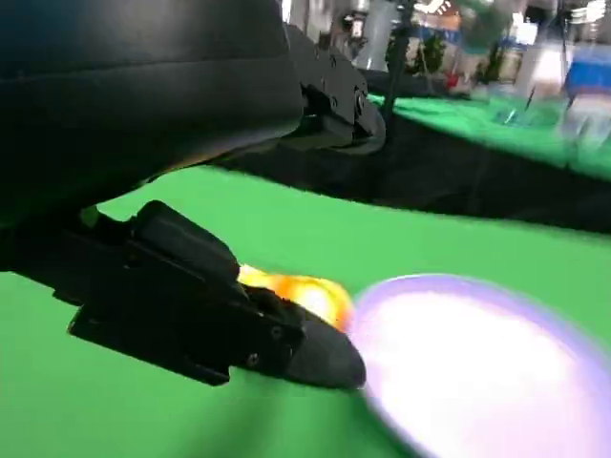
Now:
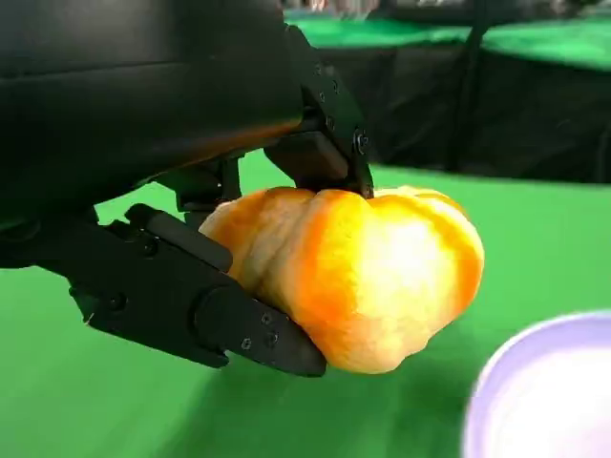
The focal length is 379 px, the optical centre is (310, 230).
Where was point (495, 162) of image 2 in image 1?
[399, 200]
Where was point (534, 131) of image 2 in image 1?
[426, 179]
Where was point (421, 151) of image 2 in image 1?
[343, 186]
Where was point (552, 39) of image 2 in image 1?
[441, 113]
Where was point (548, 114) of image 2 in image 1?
[436, 167]
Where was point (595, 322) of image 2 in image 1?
[421, 274]
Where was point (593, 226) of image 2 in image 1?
[442, 238]
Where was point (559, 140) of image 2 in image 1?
[444, 187]
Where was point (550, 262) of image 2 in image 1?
[413, 255]
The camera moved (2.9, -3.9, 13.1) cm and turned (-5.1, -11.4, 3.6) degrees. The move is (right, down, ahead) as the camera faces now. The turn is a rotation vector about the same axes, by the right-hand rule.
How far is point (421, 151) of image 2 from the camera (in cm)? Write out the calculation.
Same point in image 1: (343, 186)
Lens distortion: small
Without the rotation = (343, 186) rotated by (5.1, 11.4, -3.6) degrees = (418, 144)
Disparity in y = 144 - 151 = -7 px, too small to triangulate
Depth by eye: about 77.4 cm
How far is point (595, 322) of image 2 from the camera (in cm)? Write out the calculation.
Same point in image 1: (421, 274)
Lens distortion: small
Without the rotation = (421, 274) rotated by (5.1, 11.4, -3.6) degrees = (510, 232)
Disparity in y = 232 - 322 = -90 px
Pixels from centre = 232 - 230 = 2 px
Depth = (focal length * move down - pixels from centre * move ahead) / disparity = (379 * (-3.9) - 2 * 13.1) / (-90) = (-1478.1 - 26.2) / (-90) = -1504.3 / (-90) = 16.7 cm
